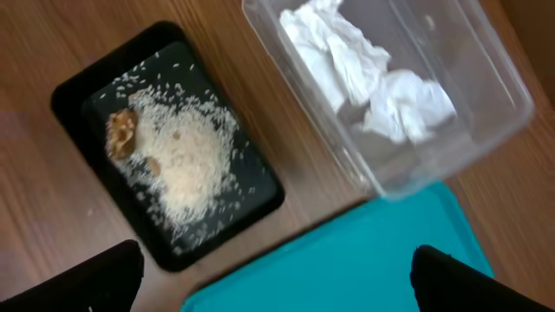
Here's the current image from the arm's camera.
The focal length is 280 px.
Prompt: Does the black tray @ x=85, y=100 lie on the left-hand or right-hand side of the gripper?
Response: left

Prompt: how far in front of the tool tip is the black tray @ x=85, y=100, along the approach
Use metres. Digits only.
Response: 0.297

